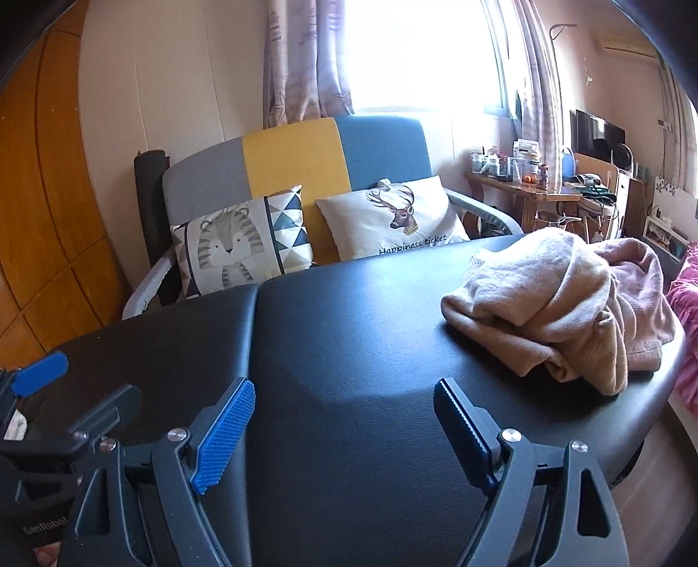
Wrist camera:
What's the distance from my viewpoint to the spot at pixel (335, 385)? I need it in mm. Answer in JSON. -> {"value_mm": 303}
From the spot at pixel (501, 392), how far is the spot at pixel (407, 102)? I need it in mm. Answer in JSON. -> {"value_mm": 1451}
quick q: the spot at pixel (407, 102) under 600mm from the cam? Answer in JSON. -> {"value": false}
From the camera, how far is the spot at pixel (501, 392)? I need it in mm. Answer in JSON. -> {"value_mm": 236}
